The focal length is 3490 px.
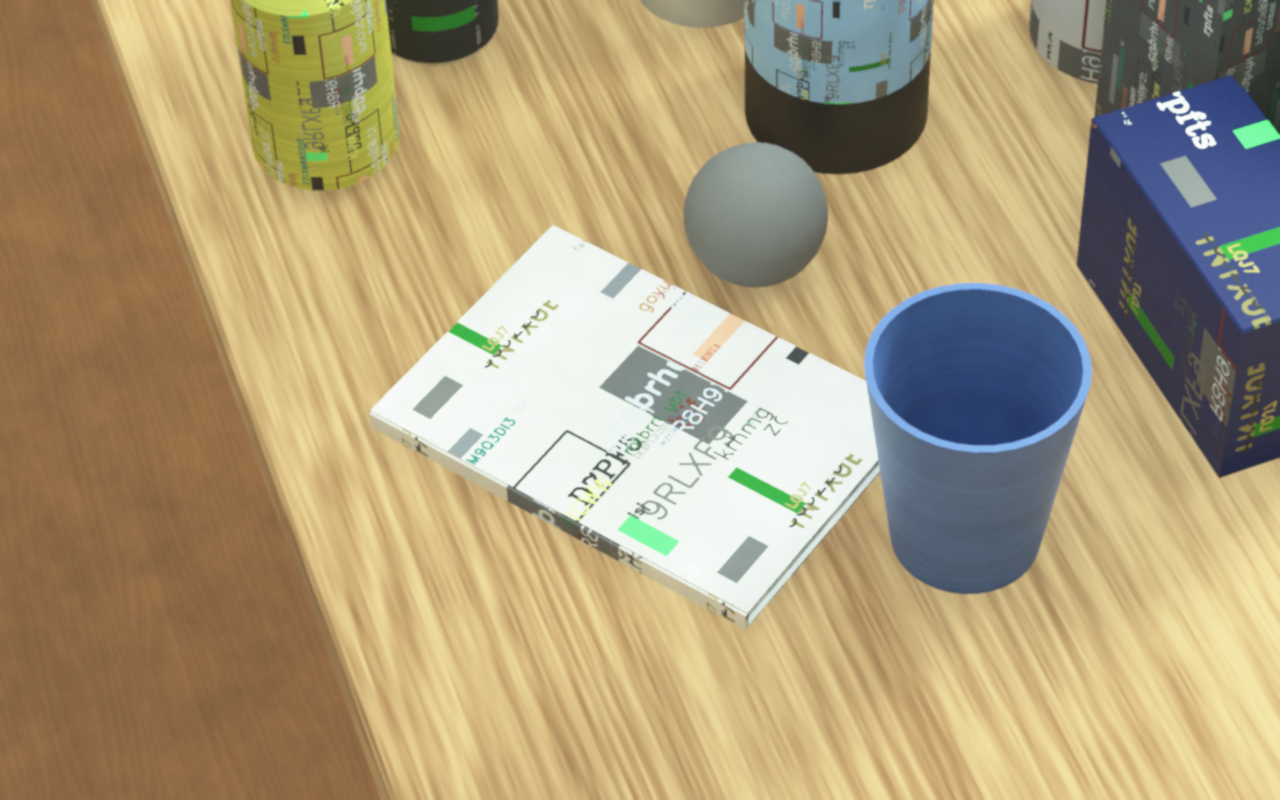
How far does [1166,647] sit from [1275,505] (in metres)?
0.081

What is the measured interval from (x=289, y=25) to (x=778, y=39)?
0.193 m

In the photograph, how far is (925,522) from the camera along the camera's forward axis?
1.245 metres

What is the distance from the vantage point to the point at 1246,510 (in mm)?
1300

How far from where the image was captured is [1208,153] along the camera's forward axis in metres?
1.307

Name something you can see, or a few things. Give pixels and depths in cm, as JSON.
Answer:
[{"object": "book", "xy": [642, 424], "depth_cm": 132.2}, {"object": "cup", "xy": [976, 396], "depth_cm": 128.1}]

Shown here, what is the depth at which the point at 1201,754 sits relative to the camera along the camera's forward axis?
1.227 meters

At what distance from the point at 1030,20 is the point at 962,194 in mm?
96

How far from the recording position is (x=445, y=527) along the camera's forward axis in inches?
51.31

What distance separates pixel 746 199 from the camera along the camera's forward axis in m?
1.339

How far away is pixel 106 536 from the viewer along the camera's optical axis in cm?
248.1

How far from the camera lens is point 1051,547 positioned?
129.0 centimetres

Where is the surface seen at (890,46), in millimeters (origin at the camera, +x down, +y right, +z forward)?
(-139, 99, 1373)

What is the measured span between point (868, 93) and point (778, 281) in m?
0.088

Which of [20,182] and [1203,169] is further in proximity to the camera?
[20,182]

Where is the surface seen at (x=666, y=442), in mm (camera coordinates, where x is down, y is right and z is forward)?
(16, 10, 1316)

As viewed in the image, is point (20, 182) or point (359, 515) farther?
point (20, 182)

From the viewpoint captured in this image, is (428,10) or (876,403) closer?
(876,403)
